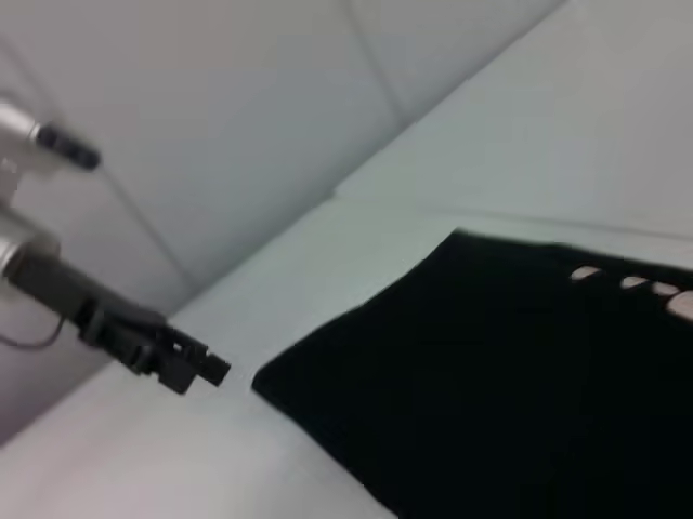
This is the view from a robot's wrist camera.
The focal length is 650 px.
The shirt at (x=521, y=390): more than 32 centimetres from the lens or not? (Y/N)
Y
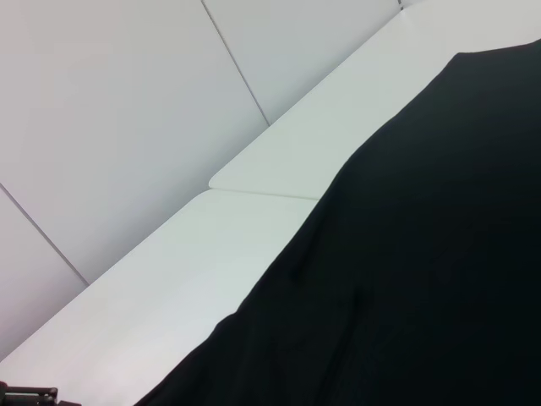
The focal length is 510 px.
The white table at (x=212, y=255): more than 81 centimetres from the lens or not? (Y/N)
N
